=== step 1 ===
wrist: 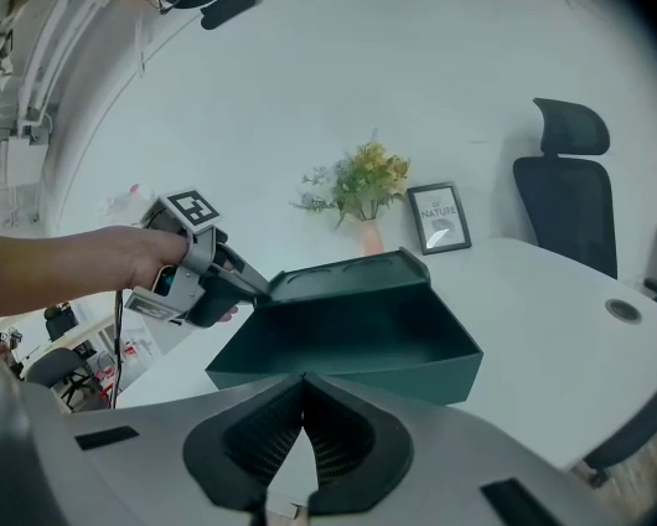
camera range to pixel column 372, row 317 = 23.5 cm
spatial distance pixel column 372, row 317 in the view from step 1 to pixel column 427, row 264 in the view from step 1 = 35.6 cm
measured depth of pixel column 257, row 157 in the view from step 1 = 58.3 cm
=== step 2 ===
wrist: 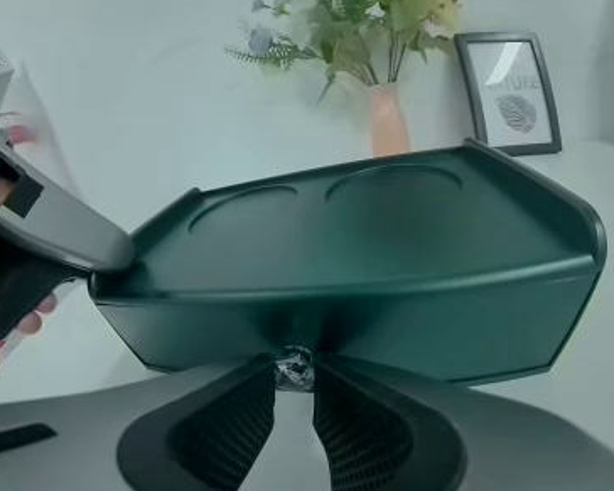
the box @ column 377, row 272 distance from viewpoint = 8.9 cm
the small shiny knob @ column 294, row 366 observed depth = 10.6 cm
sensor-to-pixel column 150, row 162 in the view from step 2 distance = 51.4 cm
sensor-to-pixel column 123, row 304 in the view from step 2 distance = 11.2 cm
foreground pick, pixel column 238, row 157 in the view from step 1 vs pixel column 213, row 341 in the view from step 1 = Pixel column 213, row 341 in the view from step 1
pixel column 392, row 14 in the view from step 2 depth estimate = 20.8 cm
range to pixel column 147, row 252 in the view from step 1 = 14.0 cm
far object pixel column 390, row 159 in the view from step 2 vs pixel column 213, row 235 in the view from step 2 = Pixel column 390, row 159 in the view from step 2
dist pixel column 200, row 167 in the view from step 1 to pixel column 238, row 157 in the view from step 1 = 19.0 cm
